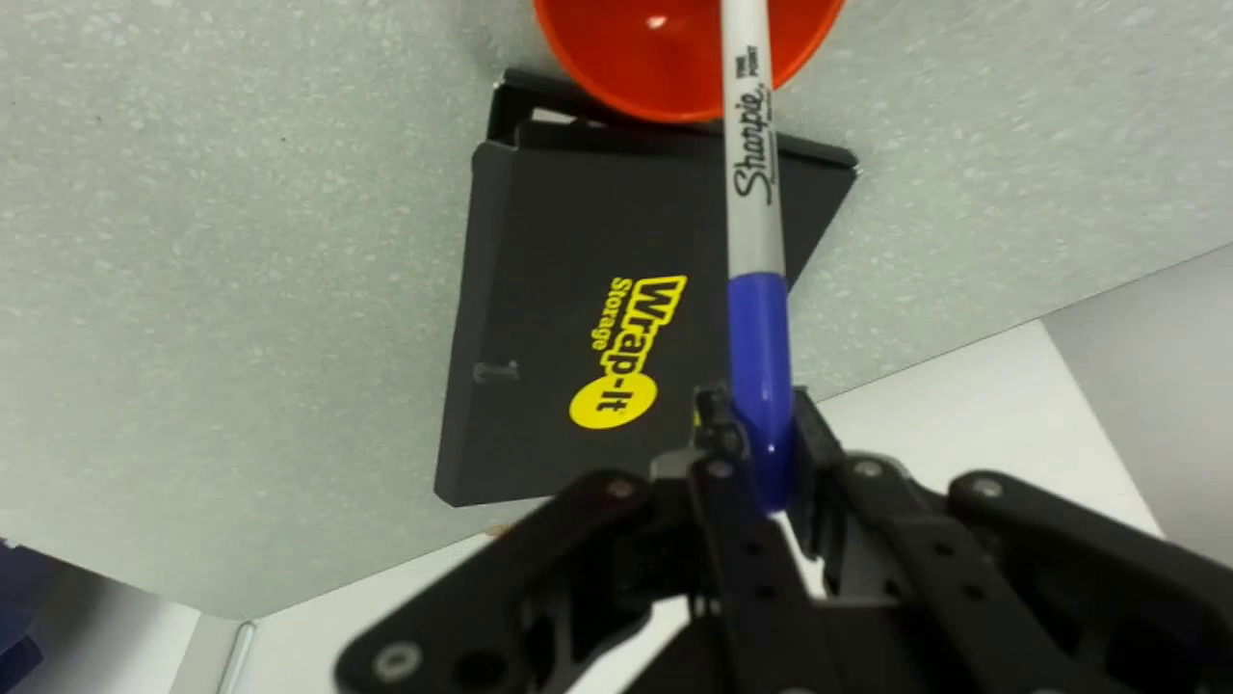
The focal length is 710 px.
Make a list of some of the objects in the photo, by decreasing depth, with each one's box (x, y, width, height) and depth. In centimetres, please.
black cardboard box: [434, 73, 421, 432]; 33.9 cm
red bowl: [535, 0, 308, 122]; 24.4 cm

